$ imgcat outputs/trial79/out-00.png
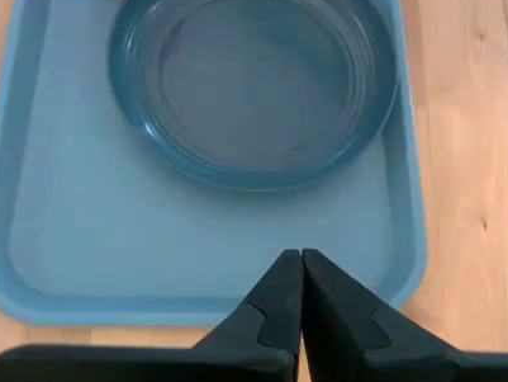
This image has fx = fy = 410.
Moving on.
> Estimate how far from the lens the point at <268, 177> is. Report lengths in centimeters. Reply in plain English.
The camera is 34.6 centimeters from the point at <268, 177>.
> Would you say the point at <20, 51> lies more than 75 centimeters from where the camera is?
No.
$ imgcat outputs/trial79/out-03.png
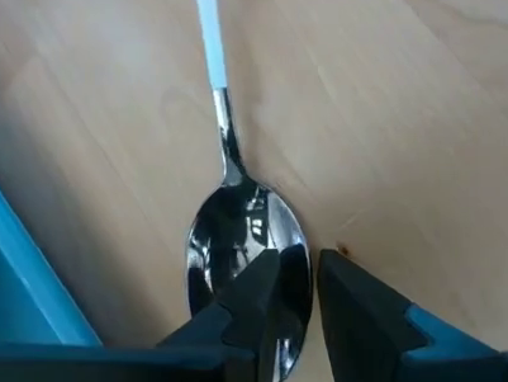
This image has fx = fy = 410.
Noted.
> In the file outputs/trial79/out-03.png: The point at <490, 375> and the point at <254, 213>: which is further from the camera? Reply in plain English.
The point at <254, 213>.
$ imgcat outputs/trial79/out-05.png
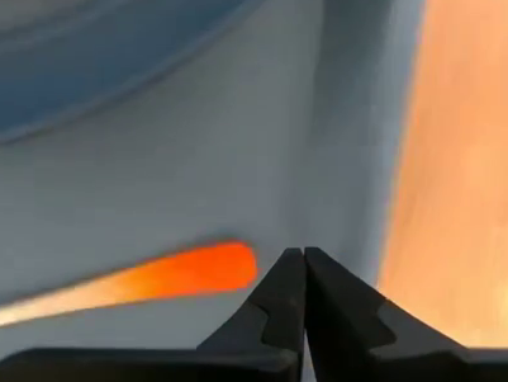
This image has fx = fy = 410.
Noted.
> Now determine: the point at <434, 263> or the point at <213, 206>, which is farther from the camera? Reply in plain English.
The point at <434, 263> lies farther out.
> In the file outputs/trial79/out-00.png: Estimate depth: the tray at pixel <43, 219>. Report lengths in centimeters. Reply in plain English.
Depth: 32.8 centimeters.
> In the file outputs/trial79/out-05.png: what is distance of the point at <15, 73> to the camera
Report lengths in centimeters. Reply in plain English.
Roughly 10.4 centimeters from the viewpoint.
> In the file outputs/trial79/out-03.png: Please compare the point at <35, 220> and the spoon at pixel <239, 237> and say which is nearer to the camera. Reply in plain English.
The spoon at pixel <239, 237> is closest.
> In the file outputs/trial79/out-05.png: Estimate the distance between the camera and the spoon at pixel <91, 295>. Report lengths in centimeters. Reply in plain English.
Approximately 12.4 centimeters.
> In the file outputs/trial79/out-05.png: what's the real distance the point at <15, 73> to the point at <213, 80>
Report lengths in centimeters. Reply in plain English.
Estimated: 5.0 centimeters.
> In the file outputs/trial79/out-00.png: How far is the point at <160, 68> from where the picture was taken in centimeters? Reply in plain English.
37.0 centimeters.
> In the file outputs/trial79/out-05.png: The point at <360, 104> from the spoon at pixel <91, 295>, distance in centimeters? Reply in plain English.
I get 10.0 centimeters.
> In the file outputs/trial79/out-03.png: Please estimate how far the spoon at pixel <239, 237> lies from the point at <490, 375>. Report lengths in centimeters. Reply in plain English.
Just about 7.5 centimeters.
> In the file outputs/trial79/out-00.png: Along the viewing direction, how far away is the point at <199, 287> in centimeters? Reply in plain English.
The depth is 32.2 centimeters.
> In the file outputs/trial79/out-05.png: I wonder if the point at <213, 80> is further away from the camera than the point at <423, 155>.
No.
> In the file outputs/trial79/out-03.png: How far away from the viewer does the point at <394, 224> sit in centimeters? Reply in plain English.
Somewhere near 9.7 centimeters.
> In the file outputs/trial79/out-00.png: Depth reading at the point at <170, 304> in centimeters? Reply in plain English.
It's 30.9 centimeters away.
